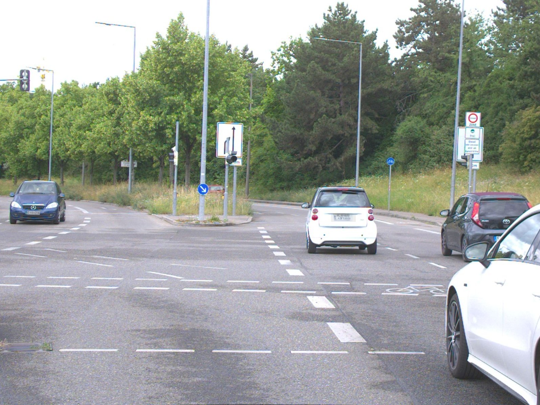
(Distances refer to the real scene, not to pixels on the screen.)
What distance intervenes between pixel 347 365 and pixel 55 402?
2.71m

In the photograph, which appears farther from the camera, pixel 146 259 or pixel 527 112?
pixel 527 112

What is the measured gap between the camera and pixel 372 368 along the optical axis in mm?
9508

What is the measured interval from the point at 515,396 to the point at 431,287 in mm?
9103

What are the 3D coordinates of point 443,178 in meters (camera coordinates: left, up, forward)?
(-11.50, 1.58, 76.63)

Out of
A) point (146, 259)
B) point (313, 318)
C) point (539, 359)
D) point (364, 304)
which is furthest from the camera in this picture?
point (146, 259)

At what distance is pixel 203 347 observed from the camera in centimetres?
1069

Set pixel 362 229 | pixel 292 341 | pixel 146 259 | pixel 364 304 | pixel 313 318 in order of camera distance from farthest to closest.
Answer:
pixel 362 229, pixel 146 259, pixel 364 304, pixel 313 318, pixel 292 341

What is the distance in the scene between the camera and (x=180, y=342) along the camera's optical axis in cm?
1096

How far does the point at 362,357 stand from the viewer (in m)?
10.1

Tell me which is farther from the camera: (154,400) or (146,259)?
(146,259)

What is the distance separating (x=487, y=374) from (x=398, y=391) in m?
0.75

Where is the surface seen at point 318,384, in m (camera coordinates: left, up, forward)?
(-0.36, -1.36, 8.69)

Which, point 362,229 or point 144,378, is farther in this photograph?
point 362,229

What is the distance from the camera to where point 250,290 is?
16512 mm

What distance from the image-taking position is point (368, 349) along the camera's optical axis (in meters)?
10.6

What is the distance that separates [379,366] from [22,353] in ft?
10.4

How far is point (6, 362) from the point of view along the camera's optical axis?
31.5 feet

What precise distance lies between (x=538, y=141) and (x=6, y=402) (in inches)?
2607

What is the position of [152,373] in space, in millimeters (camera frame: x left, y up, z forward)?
(937, -1352, 9188)

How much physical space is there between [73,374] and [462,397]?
305cm

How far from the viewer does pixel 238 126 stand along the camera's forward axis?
53.3m

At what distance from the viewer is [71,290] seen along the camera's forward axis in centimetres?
1590
